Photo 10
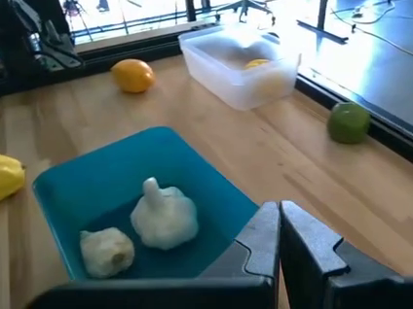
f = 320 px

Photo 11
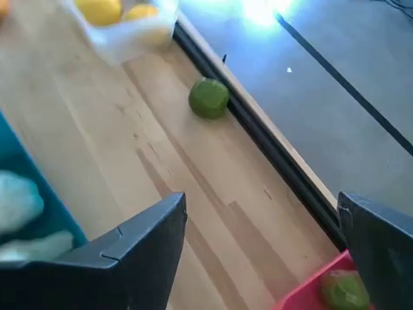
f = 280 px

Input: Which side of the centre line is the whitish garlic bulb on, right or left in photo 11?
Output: Left
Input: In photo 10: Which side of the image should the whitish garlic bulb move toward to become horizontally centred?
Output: Right
